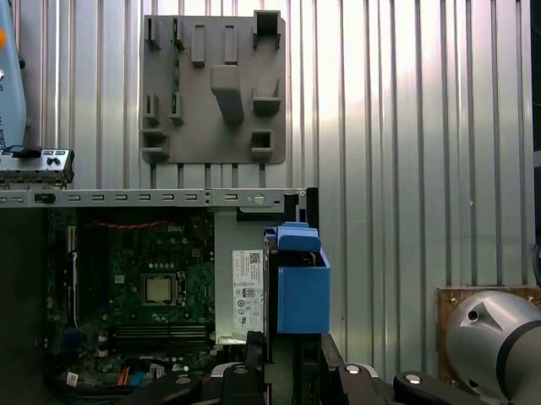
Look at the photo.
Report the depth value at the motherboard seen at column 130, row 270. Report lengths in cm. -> Close to 46.4 centimetres.
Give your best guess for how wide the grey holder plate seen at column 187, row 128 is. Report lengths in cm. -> Approximately 20.7 centimetres.
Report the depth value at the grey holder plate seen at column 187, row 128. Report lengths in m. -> It's 0.482 metres away.
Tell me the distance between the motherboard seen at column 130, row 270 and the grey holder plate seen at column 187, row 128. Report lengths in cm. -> My estimate is 21.6 centimetres.
